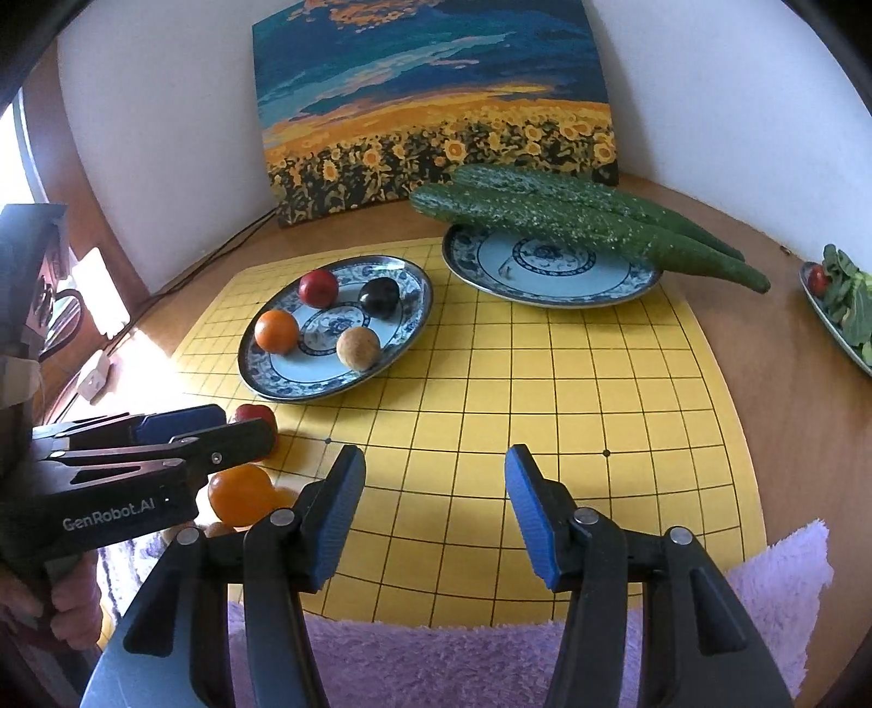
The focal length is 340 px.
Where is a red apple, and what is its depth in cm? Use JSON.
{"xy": [319, 286], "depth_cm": 23.2}
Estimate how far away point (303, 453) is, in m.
0.169
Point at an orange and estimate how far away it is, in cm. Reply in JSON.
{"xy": [277, 330], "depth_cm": 20.4}
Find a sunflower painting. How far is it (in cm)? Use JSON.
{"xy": [376, 97], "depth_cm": 33.2}
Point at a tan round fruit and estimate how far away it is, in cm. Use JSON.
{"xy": [358, 350], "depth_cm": 18.0}
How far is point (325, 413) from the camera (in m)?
0.185
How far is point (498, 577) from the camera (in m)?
0.113
